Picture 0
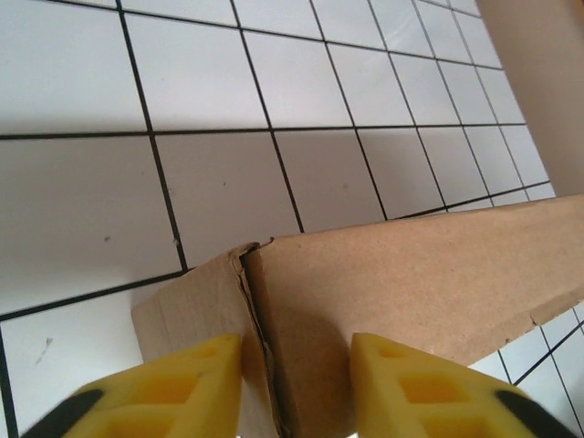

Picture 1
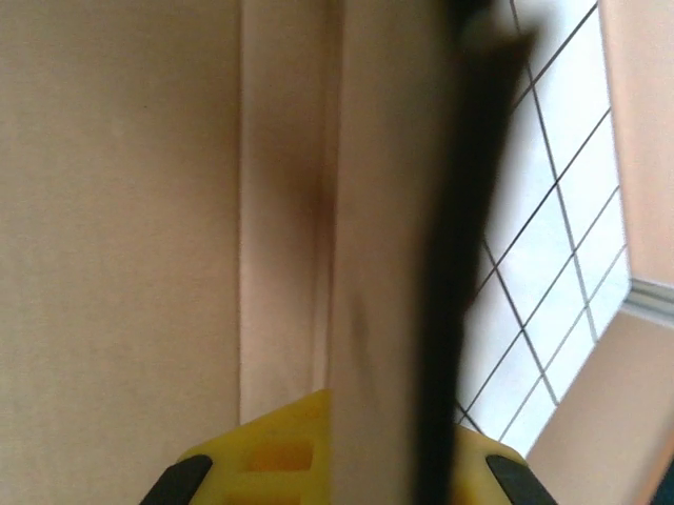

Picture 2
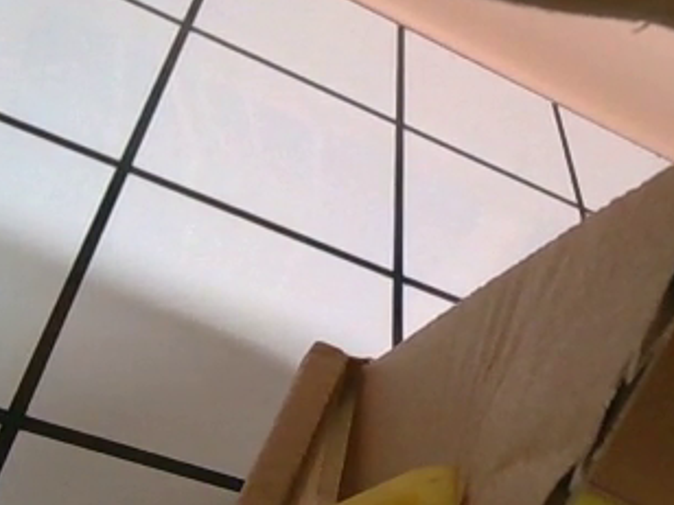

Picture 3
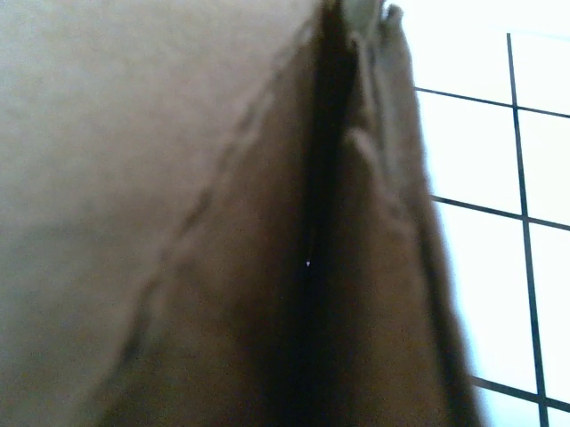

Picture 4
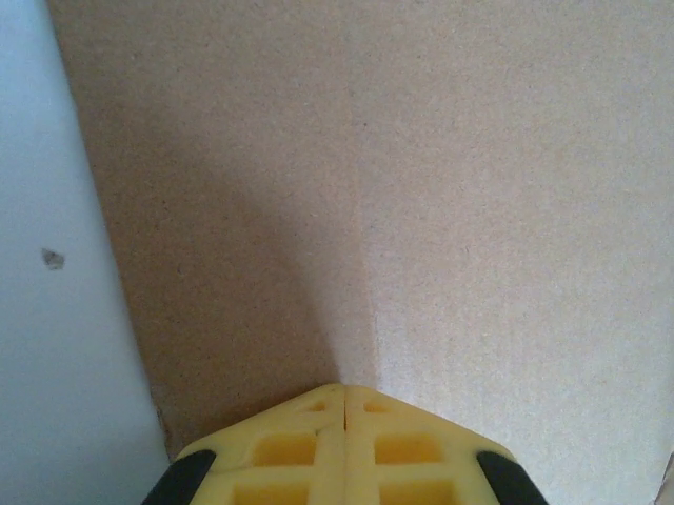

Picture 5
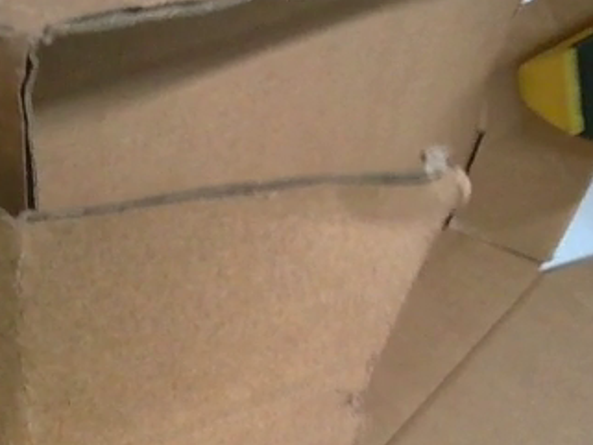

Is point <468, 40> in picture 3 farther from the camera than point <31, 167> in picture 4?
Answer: yes
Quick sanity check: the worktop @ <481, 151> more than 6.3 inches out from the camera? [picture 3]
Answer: yes
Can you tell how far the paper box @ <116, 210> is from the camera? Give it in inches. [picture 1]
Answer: 6.3 inches
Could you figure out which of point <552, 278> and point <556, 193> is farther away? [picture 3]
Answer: point <556, 193>
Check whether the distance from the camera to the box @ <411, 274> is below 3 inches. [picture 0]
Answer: no
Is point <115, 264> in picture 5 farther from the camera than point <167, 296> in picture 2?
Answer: no
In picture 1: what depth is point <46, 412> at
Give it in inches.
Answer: 6.5 inches
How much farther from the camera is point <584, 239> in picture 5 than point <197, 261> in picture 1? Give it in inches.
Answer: 7.4 inches
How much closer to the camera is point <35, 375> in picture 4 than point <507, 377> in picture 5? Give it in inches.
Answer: 9.4 inches
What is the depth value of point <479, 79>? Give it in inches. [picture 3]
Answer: 10.8 inches
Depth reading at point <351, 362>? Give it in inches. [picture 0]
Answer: 3.4 inches
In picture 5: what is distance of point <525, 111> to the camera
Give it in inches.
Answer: 12.5 inches
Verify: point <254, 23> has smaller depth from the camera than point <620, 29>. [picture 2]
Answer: yes
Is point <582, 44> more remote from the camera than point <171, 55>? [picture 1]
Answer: yes
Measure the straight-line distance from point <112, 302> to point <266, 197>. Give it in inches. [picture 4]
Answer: 1.2 inches
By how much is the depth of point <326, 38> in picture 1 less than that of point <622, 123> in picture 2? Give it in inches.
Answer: 13.2 inches
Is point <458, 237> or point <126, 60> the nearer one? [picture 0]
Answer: point <458, 237>
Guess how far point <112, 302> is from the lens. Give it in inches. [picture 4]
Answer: 2.5 inches
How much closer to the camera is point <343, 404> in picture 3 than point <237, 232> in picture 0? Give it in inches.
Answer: 8.1 inches
